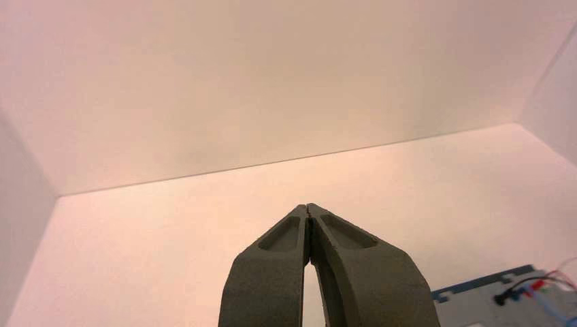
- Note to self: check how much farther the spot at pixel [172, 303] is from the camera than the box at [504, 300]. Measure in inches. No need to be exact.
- Depth difference is 3 inches.
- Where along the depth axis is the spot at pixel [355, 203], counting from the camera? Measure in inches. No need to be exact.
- About 23 inches.
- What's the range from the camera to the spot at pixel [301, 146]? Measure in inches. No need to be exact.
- It's roughly 26 inches from the lens.
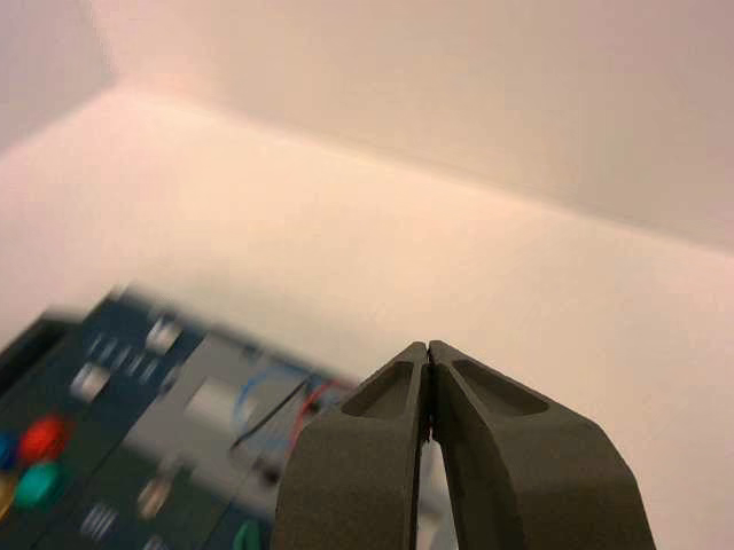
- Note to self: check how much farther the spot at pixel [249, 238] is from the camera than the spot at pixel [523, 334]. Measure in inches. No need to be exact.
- Depth difference is 5 inches.
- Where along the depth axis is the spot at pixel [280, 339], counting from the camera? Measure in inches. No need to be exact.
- About 20 inches.
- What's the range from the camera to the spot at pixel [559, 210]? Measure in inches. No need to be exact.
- It's roughly 24 inches from the lens.
